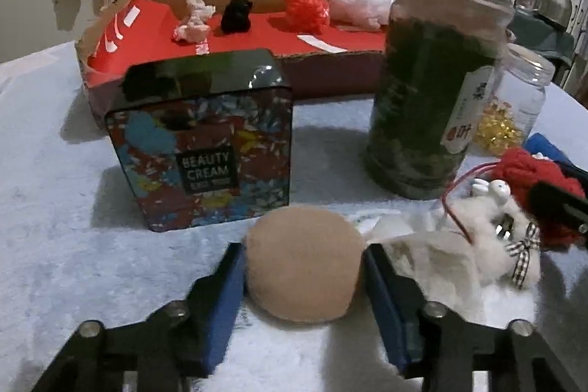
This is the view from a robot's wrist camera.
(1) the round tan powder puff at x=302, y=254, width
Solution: Probably around 4.2 cm.
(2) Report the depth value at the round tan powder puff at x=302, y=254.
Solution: Somewhere near 10.8 cm.
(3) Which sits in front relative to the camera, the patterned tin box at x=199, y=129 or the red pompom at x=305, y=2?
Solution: The patterned tin box is the nearer one.
